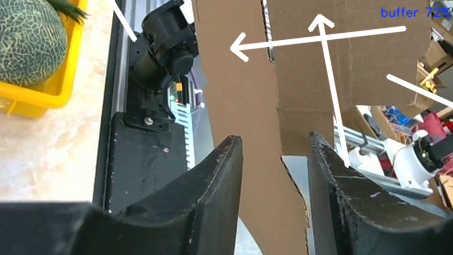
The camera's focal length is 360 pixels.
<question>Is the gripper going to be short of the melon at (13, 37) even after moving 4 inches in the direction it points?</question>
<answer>Yes</answer>
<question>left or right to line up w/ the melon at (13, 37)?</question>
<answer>With the gripper as reference, the melon at (13, 37) sits to the left.</answer>
